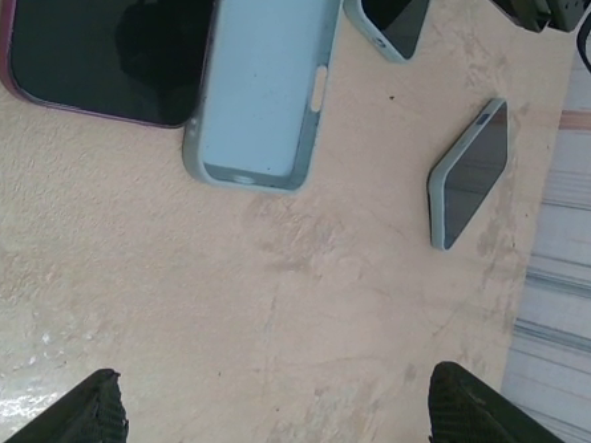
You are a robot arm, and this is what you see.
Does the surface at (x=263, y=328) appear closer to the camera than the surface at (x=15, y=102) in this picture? No.
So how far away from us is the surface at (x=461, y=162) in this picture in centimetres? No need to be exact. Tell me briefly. Its depth is about 40cm.
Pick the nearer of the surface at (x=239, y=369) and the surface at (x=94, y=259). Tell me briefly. The surface at (x=94, y=259) is closest.
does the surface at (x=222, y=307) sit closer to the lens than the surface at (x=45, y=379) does No.
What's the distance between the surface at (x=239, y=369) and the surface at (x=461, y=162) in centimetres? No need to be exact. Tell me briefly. It comes to 24cm.
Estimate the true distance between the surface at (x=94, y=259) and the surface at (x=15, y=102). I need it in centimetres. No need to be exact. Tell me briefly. About 6cm, straight-line.
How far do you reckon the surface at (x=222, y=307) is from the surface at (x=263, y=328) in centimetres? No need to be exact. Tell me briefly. It comes to 4cm.
